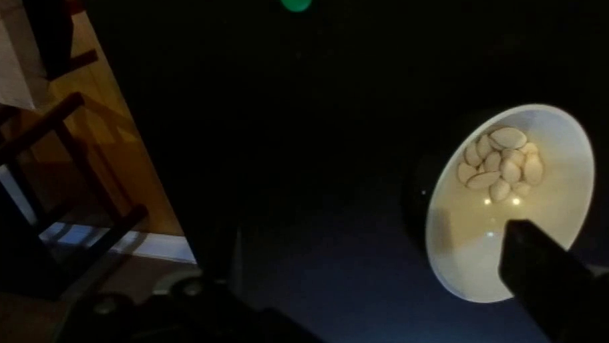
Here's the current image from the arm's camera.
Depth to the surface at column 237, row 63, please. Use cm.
~37.8 cm

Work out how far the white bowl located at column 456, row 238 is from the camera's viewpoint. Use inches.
~12.7 in

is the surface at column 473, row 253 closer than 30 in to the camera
yes

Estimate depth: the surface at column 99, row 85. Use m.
~1.635 m

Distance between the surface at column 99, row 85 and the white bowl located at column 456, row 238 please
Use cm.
~157.0 cm

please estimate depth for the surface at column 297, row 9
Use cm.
~33.5 cm

